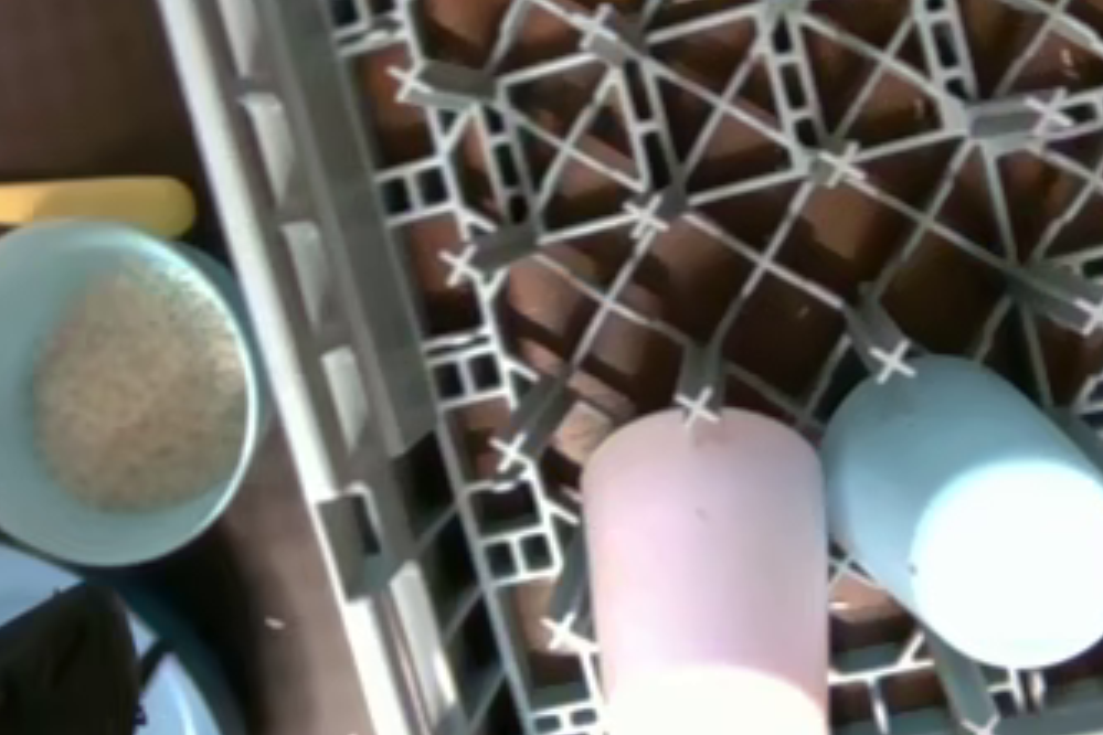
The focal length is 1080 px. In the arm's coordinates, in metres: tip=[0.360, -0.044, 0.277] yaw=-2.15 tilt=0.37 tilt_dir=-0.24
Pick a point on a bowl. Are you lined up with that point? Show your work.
Bowl: at (24, 279)
Spot straight below the gripper: (710, 310)
Error right in the picture ≈ -0.238 m
Error up in the picture ≈ 0.008 m
Picture right, in the arm's axes = (cos(yaw), sin(yaw)) = (cos(-2.15), sin(-2.15)) = (-0.547, -0.837)
Picture up, in the arm's axes = (-sin(yaw), cos(yaw)) = (0.837, -0.547)
Move = error right × picture right + error up × picture up = -0.238 × (-0.547, -0.837) + 0.008 × (0.837, -0.547) = (0.137, 0.195) m
New position = tip + move = (0.360, -0.044) + (0.137, 0.195) = (0.497, 0.151) m
Length of the move = √(0.137² + 0.195²) = 0.238 m
Lined up (within 0.02 m)? 0.238 ≥ 0.02, so no
